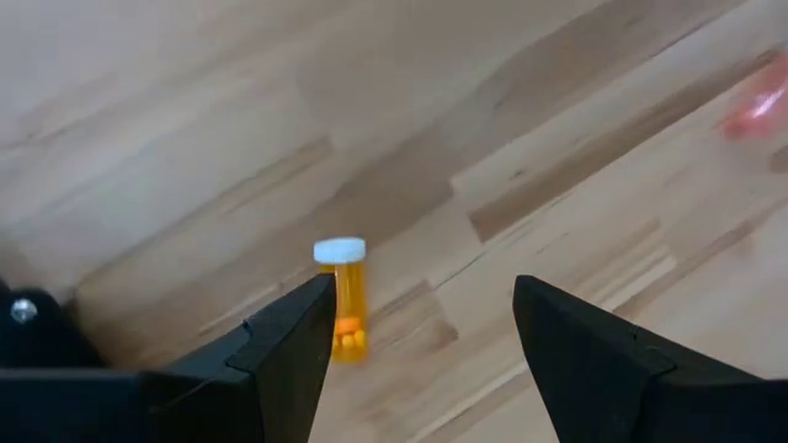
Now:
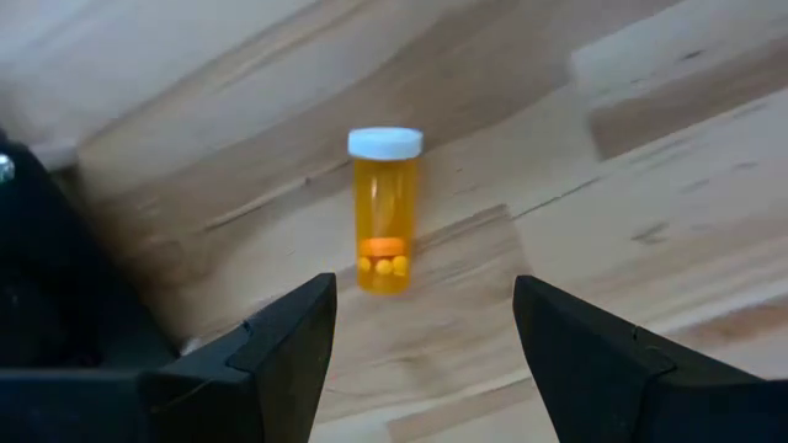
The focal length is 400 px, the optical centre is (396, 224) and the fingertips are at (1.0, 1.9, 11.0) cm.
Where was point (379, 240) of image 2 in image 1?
[344, 320]
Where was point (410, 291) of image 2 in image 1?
[368, 357]
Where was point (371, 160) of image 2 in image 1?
[333, 264]
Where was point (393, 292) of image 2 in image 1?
[356, 360]
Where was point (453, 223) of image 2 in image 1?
[392, 300]
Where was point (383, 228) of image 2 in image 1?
[346, 310]
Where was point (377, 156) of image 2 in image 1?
[337, 260]
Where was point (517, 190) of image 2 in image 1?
[432, 269]
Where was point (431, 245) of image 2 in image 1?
[380, 318]
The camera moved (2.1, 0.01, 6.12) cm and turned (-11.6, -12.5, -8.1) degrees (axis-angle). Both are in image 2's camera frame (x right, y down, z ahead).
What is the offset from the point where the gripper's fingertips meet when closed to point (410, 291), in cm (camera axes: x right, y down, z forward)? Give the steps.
Same point in image 1: (368, 357)
Lens distortion: small
Without the rotation = (368, 357) rotated by (11.6, 12.5, 8.1) degrees = (443, 273)
Parallax in x = 443 - 410 = 33 px
Pixels from centre = 443 - 396 = 47 px
Depth = (focal length · move right - pixels from centre · move ahead) / parallax = (400 · 2.1 - 47 · 6.12) / 33 = (840 - 287.64) / 33 = 552.36 / 33 = 16.7 cm
Right of the camera = (x - centre x) · depth / focal length = (410 - 396) · 16.7 / 400 = 0.6 cm
Down from the camera = (y - centre y) · depth / focal length = (291 - 224) · 16.7 / 400 = 2.8 cm
Offset = (right, down, depth) - fingertips = (0.6, 2.8, 16.7) - (1.0, 1.9, 11.0) = (-0.4, 0.9, 5.7) cm
If I closed now, would that point be between the fingertips? no
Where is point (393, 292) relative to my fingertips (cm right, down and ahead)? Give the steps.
Same point in image 1: (356, 360)
Lens distortion: small
Without the rotation = (356, 360) rotated by (11.6, 12.5, 8.1) degrees = (431, 274)
Parallax in x = 431 - 393 = 38 px
Pixels from centre = 431 - 396 = 35 px
Depth = (focal length · move right - pixels from centre · move ahead) / parallax = (400 · 2.1 - 35 · 6.12) / 38 = (840 - 214.2) / 38 = 625.8 / 38 = 16.5 cm
Right of the camera = (x - centre x) · depth / focal length = (393 - 396) · 16.5 / 400 = -0.1 cm
Down from the camera = (y - centre y) · depth / focal length = (292 - 224) · 16.5 / 400 = 2.8 cm
Offset = (right, down, depth) - fingertips = (-0.1, 2.8, 16.5) - (1.0, 1.9, 11.0) = (-1.1, 0.9, 5.5) cm
If I closed now, would that point be between the fingertips? no
